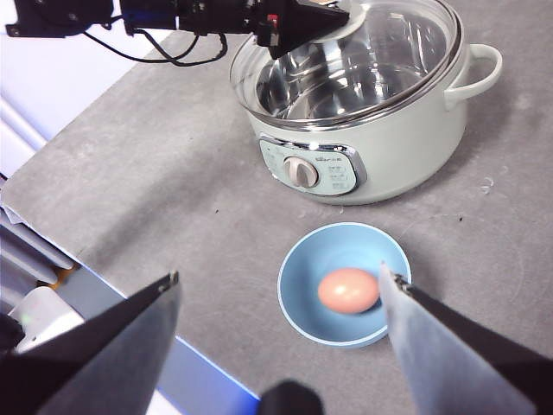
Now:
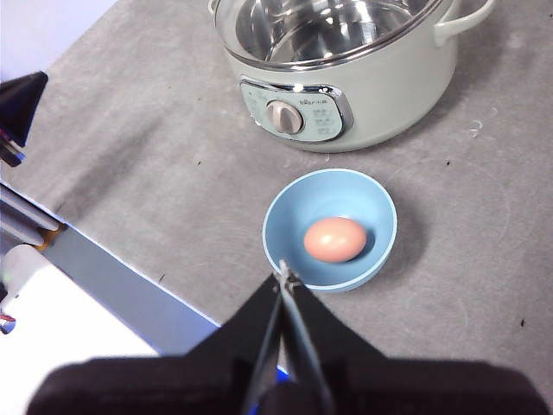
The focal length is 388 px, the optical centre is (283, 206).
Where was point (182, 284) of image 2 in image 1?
[196, 333]
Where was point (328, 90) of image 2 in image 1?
[343, 149]
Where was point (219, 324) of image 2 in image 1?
[230, 376]
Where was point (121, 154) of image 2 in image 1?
[142, 200]
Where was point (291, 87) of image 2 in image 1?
[307, 145]
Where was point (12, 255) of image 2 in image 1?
[32, 298]
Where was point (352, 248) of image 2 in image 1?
[366, 299]
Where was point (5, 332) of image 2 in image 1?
hidden
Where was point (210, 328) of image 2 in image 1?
[222, 379]
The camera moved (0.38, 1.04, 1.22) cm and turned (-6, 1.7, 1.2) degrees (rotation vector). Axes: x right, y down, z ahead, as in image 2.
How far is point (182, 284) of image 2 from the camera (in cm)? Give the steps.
Same point in image 1: (196, 333)
Lens distortion: small
With the camera's turn undone = (196, 333) rotated by (6, -1.7, -1.2) degrees = (189, 292)
Parallax in y = 292 - 284 = 8 px, too small to triangulate
Depth by eye ≈ 42.3 cm
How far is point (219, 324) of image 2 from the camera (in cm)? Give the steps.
Same point in image 1: (230, 376)
Lens distortion: small
With the camera's turn undone = (230, 376) rotated by (6, -1.7, -1.2) degrees = (224, 331)
Parallax in y = 331 - 324 = 7 px, too small to triangulate
Depth by eye ≈ 39.0 cm
